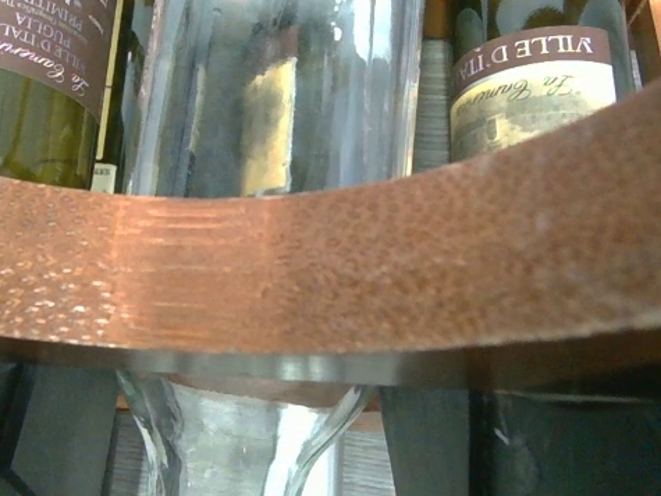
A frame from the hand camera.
**A robot reported the scalloped rail seen at (640, 241) as the more distant object compared with the bottle seen at (542, 52). Was that report accurate?
[a] yes
[b] no**
b

**If the hand sits mid-frame, which side of it, right or left, has more room to spare because of the scalloped rail seen at (640, 241)?
[a] left
[b] right**
a

**Which side of centre would the bottle seen at (542, 52) appear on in a copy of this photo wrongly mirrored left-to-right once, left or right?
[a] right
[b] left**
b

**Would the scalloped rail seen at (640, 241) need a longer hook than the bottle seen at (542, 52) to pull it in to the camera?
[a] no
[b] yes**
a

